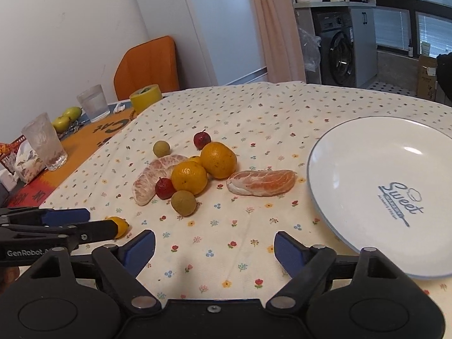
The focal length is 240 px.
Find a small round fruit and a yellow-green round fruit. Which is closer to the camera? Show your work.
Small round fruit: at (183, 202), depth ≈ 23.9 cm
Yellow-green round fruit: at (73, 113), depth ≈ 74.2 cm
Compare the depths: 23.9 < 74.2
Closer: small round fruit
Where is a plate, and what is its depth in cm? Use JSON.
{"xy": [384, 178], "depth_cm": 20.2}
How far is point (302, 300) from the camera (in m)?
0.06
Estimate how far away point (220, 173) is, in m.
0.27
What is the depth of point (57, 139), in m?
0.46
